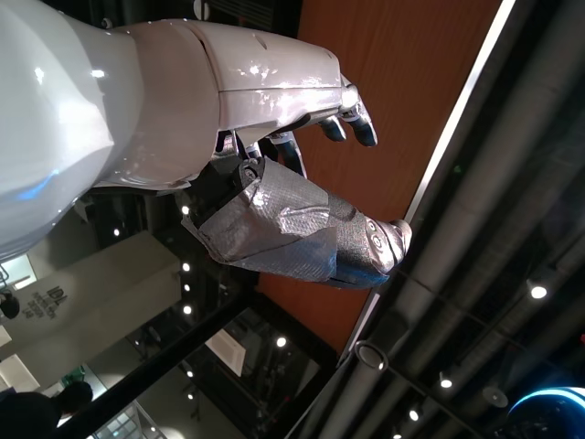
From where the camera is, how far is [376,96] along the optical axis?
0.500 meters

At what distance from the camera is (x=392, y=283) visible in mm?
3845

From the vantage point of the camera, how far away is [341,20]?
49.3 cm

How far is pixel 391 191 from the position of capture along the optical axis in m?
0.537

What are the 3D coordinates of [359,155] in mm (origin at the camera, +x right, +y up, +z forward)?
(90, 98, 554)

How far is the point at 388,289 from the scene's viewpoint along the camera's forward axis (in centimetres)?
391.8

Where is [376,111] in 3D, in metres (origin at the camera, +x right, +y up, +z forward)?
(0.106, 0.153, 0.508)

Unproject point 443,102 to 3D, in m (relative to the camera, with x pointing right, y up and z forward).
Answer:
(0.174, 0.143, 0.438)

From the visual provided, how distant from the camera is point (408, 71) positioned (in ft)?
1.498

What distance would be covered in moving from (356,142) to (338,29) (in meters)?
0.157

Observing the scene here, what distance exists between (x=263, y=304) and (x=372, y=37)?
26.42 inches

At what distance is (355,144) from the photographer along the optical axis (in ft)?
1.811

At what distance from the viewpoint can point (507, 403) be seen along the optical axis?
3055 mm

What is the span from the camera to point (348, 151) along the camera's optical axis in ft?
1.855
